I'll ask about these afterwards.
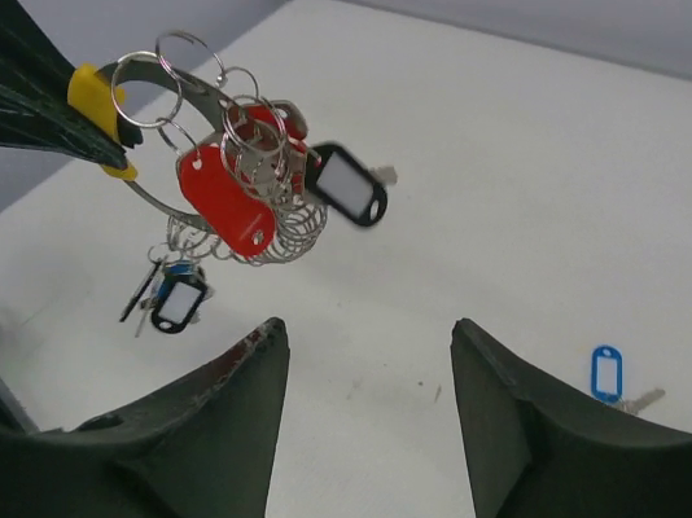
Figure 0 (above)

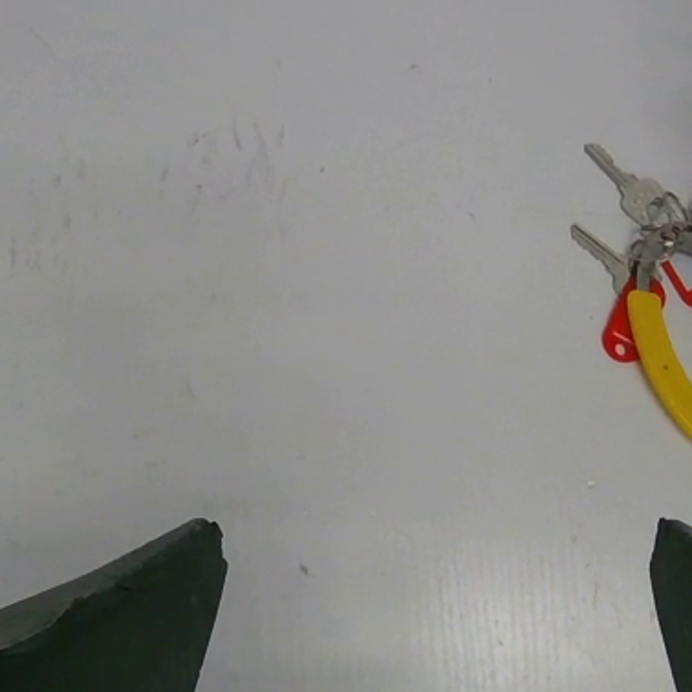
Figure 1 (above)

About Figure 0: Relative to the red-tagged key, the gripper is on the right.
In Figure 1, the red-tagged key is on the right.
